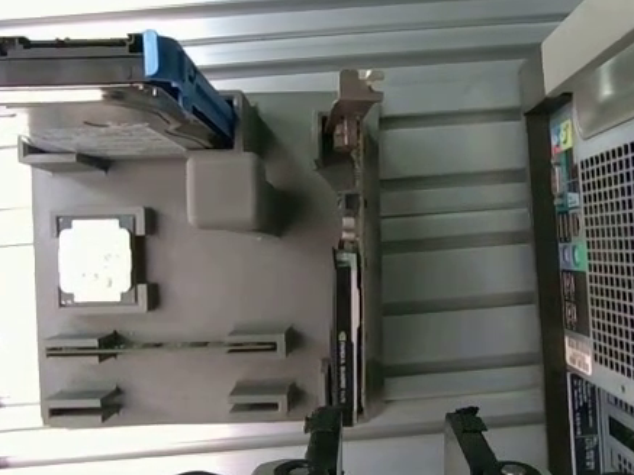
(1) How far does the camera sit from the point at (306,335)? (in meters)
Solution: The depth is 0.362 m.
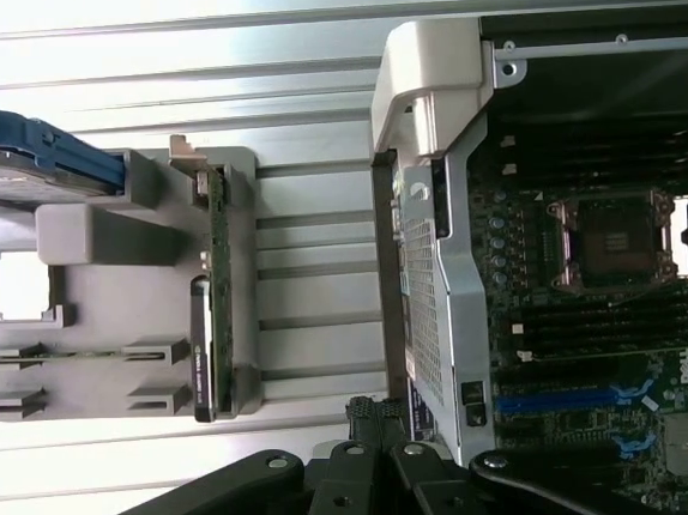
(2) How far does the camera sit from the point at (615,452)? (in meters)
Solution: The depth is 0.351 m.
